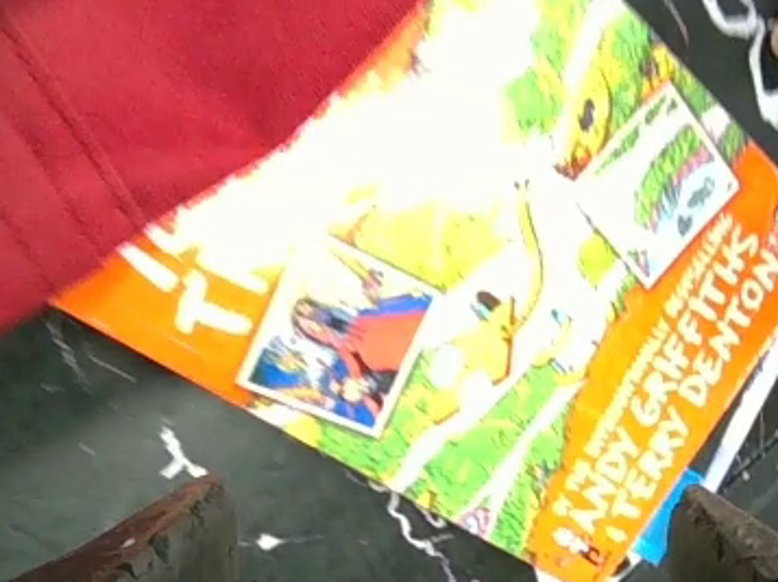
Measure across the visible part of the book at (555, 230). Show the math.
Actual size ≈ 13.3 cm
Edges: (322, 450), (704, 90)
Size in pixels = √((704 - 322)² + (450 - 90)²) = 525 px
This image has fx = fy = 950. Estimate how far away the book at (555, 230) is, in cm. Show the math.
Depth = focal length · actual size / size in pixels = 950 · 13.3 / 525 = 24.1 cm
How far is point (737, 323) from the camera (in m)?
0.273
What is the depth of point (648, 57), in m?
0.232
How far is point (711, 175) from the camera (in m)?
0.252
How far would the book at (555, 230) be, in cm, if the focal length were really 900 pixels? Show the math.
Depth = focal length · actual size / size in pixels = 900 · 13.3 / 525 = 22.8 cm
